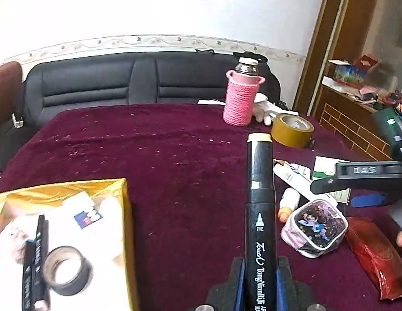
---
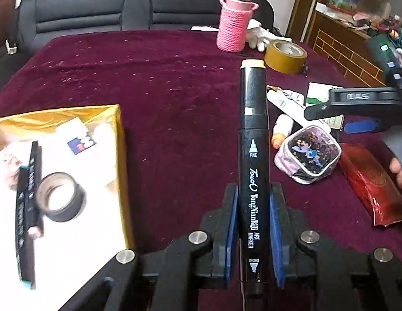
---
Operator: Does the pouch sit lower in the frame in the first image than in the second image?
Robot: yes
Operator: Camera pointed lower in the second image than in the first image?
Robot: yes
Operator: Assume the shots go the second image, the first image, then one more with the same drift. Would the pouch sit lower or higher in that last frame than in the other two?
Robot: lower
